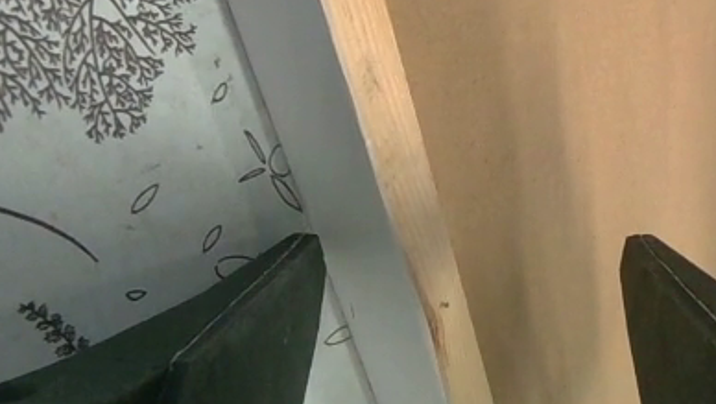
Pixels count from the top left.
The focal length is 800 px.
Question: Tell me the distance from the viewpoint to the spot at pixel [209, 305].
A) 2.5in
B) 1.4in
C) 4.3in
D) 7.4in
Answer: C

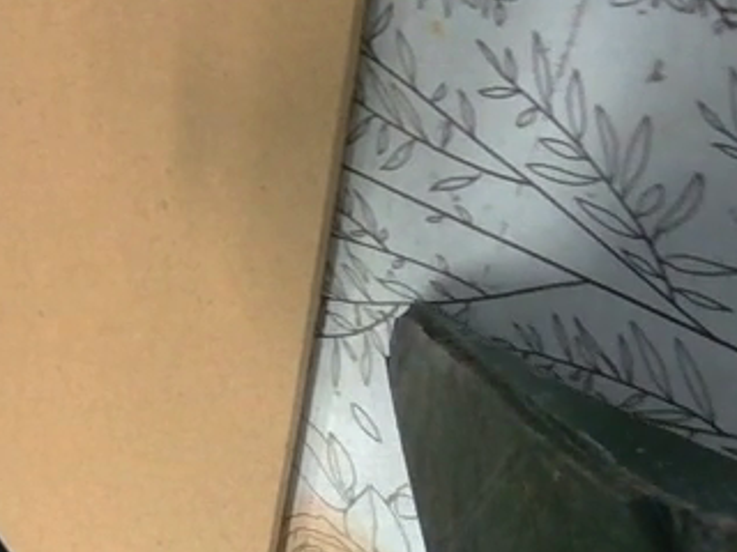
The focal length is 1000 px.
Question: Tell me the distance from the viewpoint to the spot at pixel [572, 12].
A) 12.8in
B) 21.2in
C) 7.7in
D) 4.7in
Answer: D

